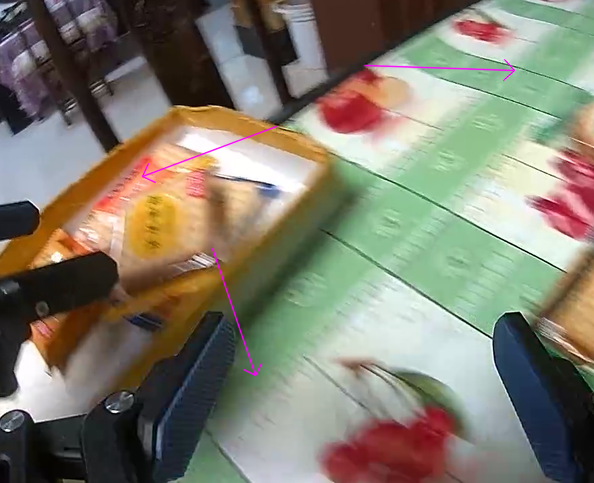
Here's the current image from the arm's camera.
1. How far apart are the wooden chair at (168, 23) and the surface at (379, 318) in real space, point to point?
Approximately 606 mm
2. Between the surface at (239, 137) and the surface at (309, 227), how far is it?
Approximately 100 mm
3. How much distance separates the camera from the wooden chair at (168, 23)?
Approximately 597 mm
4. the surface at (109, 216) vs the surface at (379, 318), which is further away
The surface at (109, 216)
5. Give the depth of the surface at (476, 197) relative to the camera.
Approximately 246 mm
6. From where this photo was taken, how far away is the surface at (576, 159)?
Approximately 239 mm
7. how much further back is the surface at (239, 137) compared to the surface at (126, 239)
Approximately 63 mm
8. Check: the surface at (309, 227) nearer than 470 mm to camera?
Yes
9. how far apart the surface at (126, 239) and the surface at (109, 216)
Approximately 64 mm
